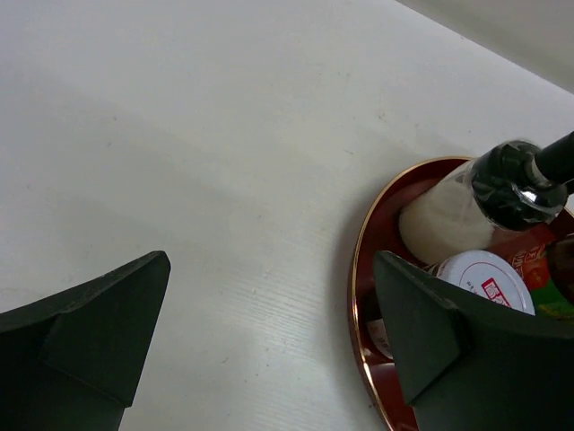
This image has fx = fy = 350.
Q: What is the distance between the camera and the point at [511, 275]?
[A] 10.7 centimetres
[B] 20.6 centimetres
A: [B]
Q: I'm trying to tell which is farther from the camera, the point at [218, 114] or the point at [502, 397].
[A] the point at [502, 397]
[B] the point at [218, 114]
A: [B]
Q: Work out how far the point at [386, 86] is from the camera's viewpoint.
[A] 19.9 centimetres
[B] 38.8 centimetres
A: [B]
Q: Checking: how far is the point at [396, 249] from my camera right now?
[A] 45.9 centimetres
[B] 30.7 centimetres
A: [B]
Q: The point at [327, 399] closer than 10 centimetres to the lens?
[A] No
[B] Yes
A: [A]
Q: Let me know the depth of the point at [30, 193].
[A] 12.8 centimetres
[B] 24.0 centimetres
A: [B]
